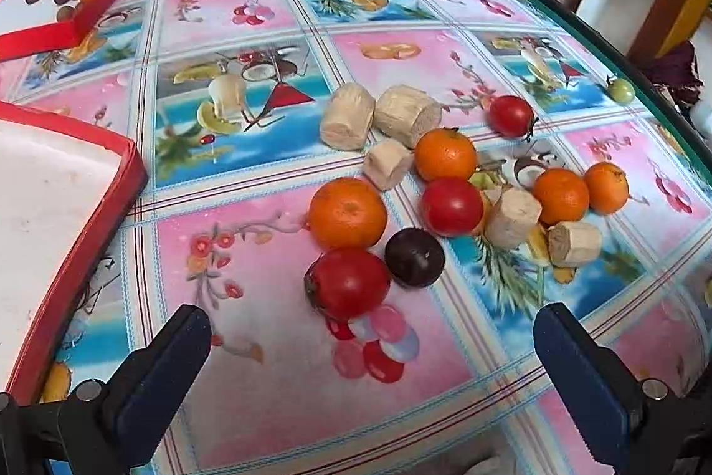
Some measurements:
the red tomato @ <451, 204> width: 3.2 centimetres.
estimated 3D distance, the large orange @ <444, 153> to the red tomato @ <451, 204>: 3.2 centimetres.
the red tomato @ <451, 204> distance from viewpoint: 18.4 centimetres.
